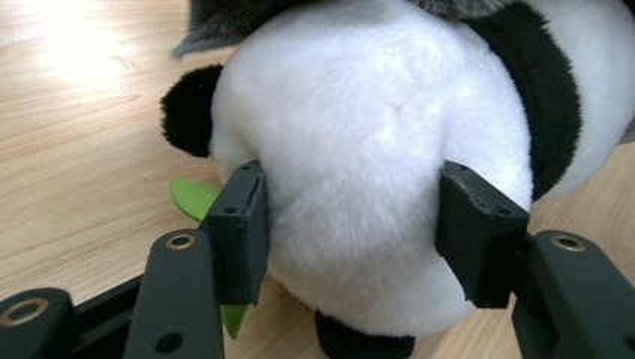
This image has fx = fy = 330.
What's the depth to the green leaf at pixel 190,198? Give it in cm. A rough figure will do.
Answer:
16cm
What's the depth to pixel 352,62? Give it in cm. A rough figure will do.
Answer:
10cm
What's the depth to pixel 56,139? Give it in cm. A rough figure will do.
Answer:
16cm
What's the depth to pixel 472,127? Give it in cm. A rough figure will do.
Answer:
11cm
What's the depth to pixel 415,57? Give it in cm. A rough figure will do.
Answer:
10cm
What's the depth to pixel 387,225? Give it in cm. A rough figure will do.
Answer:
9cm
